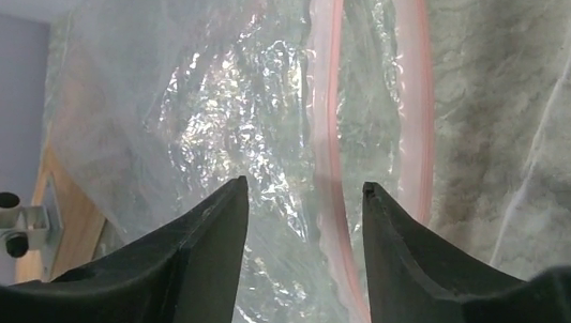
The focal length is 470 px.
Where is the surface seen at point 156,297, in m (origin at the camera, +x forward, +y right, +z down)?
(0.074, -0.020, 0.021)

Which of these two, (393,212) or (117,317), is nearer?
(117,317)

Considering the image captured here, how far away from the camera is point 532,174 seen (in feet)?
0.489

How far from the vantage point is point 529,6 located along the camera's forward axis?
0.149m

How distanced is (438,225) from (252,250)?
0.412ft

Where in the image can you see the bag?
(213, 91)

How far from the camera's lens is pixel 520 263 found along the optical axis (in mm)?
153

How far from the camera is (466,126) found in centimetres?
16.8

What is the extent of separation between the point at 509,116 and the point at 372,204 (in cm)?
6.9

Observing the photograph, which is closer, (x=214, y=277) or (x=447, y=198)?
(x=214, y=277)

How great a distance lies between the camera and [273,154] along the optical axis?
0.253 m

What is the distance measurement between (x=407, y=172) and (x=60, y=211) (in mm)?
495

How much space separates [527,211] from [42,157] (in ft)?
2.253

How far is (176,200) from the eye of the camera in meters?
0.350

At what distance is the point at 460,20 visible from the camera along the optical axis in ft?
0.559

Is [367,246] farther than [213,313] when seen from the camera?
Yes

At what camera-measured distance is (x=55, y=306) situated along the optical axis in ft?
0.156

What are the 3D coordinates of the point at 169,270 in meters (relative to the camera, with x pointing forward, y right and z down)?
(0.082, -0.019, 0.018)
